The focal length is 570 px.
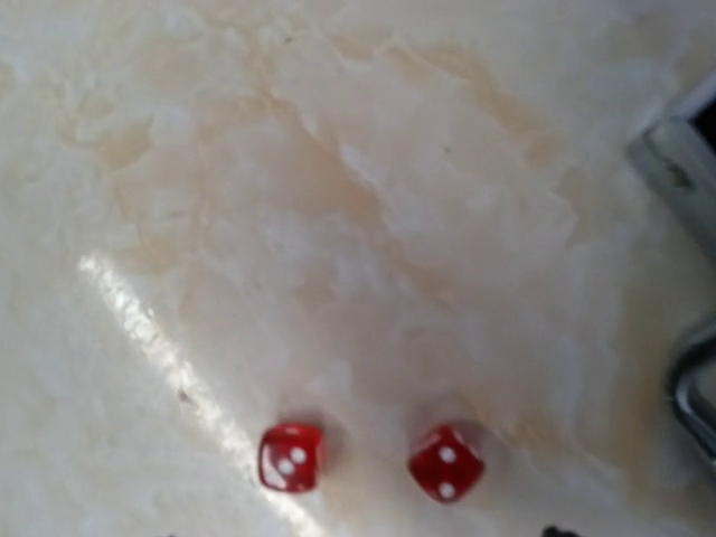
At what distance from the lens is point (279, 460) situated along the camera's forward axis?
146 mm

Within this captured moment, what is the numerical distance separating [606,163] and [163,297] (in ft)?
0.45

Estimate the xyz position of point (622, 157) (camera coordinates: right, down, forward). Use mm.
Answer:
(80, -33, 157)

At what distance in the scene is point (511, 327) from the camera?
15.8 cm

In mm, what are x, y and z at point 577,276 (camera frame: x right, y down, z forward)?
(64, 2, 157)

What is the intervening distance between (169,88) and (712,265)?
0.574 ft

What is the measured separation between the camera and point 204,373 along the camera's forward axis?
165 millimetres

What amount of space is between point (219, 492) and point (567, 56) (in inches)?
6.63

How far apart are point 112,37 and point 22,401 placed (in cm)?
12.5

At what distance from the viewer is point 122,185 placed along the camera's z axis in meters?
0.17

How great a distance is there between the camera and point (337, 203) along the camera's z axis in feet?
0.54

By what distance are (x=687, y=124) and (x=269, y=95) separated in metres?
0.12

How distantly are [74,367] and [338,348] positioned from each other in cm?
8.5

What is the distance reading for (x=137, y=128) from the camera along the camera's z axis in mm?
172

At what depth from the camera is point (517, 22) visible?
16.2 cm

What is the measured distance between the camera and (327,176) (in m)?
0.17

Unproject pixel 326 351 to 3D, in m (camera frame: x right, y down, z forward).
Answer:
(-0.008, 0.024, 0.162)

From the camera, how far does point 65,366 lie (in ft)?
0.56
